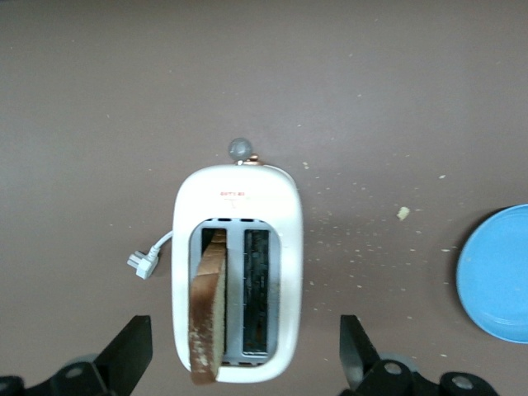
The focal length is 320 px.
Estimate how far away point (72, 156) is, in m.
0.47
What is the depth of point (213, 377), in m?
0.26
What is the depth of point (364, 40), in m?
0.44
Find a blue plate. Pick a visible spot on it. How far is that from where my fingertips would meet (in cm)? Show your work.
Where the fingertips would meet: at (246, 322), depth ≈ 16.4 cm
Blue plate: at (492, 271), depth ≈ 45.4 cm
Forward = object depth - fingertip depth = 45.4 - 16.4 = 29.0 cm
Right of the fingertips ≈ 33.3 cm
Down from the fingertips ≈ 3.9 cm
Total distance = √(forward² + right² + down²) = √(29.0² + 33.3² + 3.9²) = 44.3 cm
